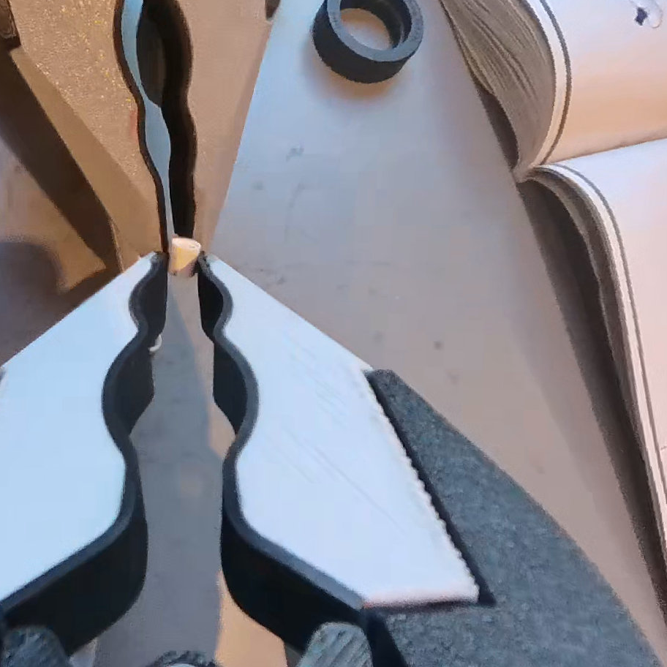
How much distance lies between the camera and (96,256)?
193 millimetres

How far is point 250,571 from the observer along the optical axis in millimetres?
73

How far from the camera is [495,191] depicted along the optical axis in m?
0.269

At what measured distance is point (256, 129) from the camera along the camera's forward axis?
229mm

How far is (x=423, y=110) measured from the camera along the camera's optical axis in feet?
0.861

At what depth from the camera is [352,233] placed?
0.778 feet

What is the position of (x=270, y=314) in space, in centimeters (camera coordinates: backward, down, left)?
(-11.3, -0.4, 1.3)

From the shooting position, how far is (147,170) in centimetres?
13.3

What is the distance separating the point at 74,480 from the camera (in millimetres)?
72

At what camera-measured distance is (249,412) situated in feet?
0.293

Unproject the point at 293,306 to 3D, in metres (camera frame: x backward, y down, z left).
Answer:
(-0.221, -0.010, 0.017)
